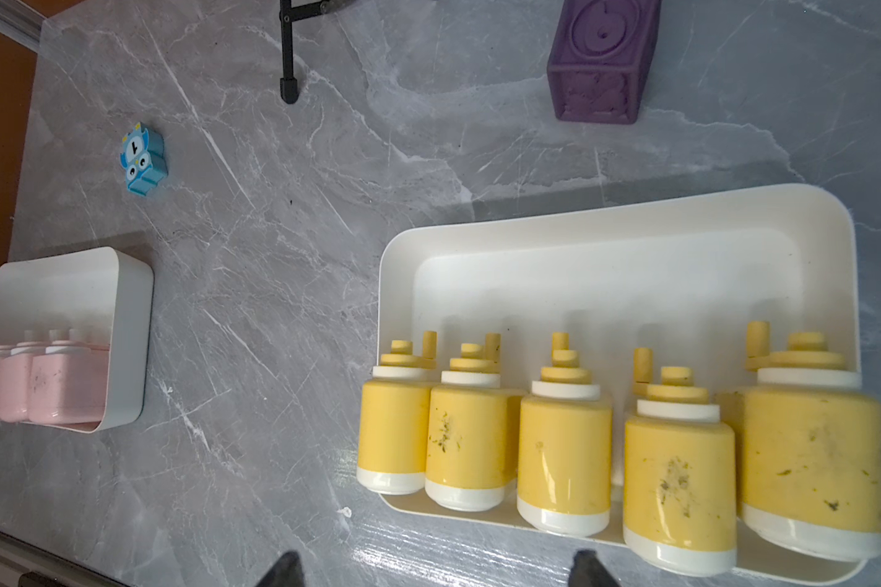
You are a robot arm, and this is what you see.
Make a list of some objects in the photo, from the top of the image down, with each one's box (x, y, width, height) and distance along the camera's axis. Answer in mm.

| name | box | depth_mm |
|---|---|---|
| white tray | [378, 185, 486, 400] | 265 |
| yellow bottle | [357, 331, 80, 164] | 246 |
| yellow bottle | [518, 333, 94, 204] | 203 |
| yellow bottle | [425, 333, 97, 178] | 225 |
| yellow bottle | [623, 348, 114, 228] | 181 |

